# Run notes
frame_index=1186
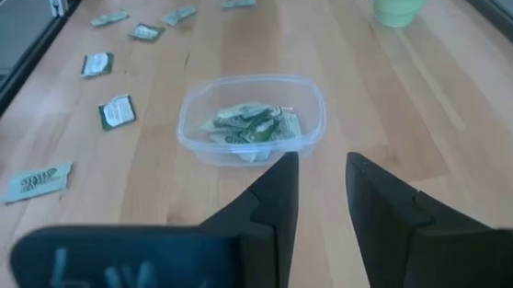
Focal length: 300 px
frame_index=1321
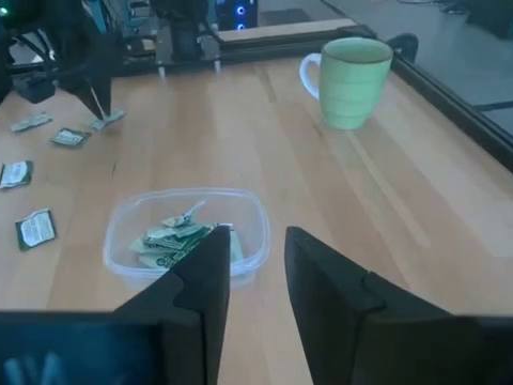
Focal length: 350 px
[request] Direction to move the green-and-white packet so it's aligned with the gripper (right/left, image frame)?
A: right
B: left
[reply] A
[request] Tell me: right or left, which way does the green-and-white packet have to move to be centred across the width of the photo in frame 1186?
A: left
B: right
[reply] B
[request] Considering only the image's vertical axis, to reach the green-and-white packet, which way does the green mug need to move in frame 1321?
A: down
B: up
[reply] A
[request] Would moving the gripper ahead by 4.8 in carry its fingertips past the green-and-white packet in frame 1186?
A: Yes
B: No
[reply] B
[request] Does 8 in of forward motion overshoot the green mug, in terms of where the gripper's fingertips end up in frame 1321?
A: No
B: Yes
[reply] A
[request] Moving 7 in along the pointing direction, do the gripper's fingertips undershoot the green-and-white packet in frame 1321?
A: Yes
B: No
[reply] A
